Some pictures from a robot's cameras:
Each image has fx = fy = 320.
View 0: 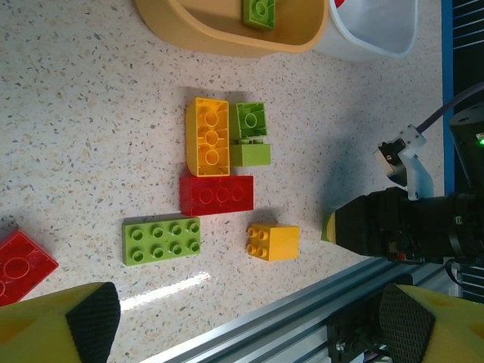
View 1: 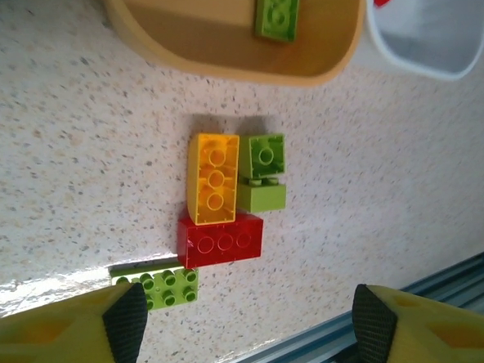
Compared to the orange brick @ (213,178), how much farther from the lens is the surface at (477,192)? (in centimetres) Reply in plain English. The surface at (477,192) is farther by 23.9 cm.
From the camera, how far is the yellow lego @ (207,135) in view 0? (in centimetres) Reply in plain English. About 27.1 cm from the camera.
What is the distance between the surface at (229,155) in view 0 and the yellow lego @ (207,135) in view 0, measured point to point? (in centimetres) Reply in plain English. Close to 2.7 cm.
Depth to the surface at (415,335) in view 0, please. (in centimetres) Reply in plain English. Approximately 7.5 cm.
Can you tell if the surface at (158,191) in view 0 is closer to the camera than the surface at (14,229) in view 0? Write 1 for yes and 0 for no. 0
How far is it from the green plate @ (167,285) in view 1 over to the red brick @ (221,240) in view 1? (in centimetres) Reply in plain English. 5.0 cm
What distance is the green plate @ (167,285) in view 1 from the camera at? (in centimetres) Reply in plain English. It's about 23.0 cm away.
